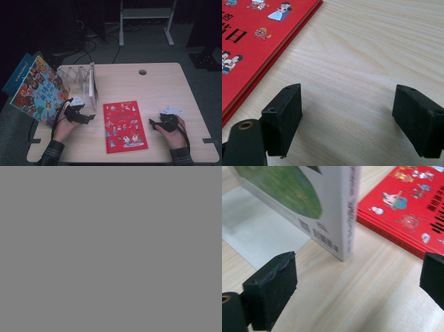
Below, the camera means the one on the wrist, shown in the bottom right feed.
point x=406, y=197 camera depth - 18 cm
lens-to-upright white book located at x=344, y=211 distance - 9 cm
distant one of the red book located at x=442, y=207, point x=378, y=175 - point x=378, y=175
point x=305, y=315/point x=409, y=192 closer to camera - point x=305, y=315
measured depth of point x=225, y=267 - 15 cm
